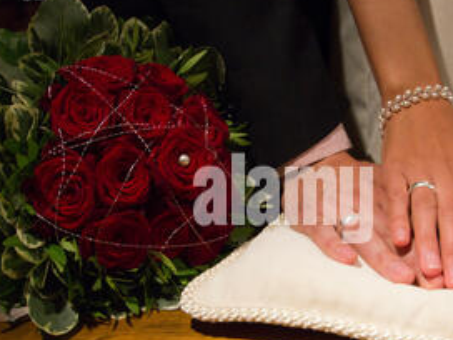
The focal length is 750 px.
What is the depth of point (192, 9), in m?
0.679
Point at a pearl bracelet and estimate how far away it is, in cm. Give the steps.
Pixel: (413, 100)
Edges: (380, 114), (448, 87)
Apparent size = sqrt((448 - 380)^2 + (114 - 87)^2) = 73 px
Physical size: about 6.8 cm
Depth = focal length * physical size / apparent size = 750 * 6.8 / 73 = 69.9 cm
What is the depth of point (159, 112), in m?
0.589
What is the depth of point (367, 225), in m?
0.601
